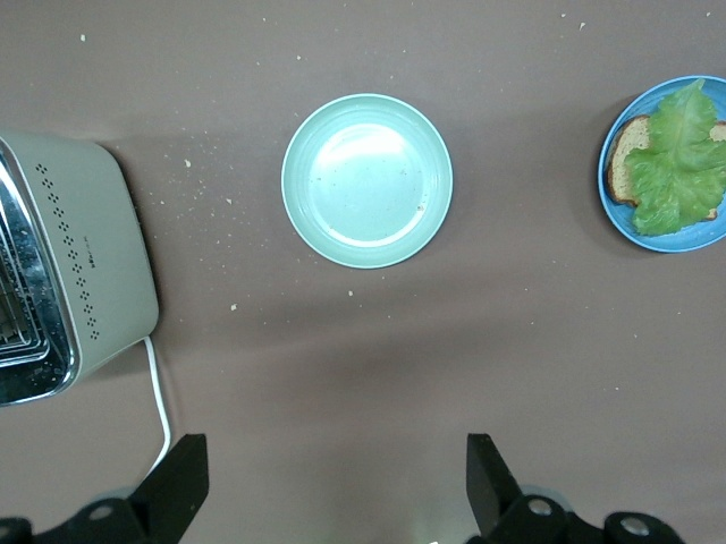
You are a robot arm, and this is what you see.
**Question:** Which side of the image, right or left, is farther from the toaster?
**Answer:** right

**Question:** If someone wants to set a spoon beside the toaster on the same side as the gripper, which side, right or left, in the camera's view should they use?
**Answer:** right

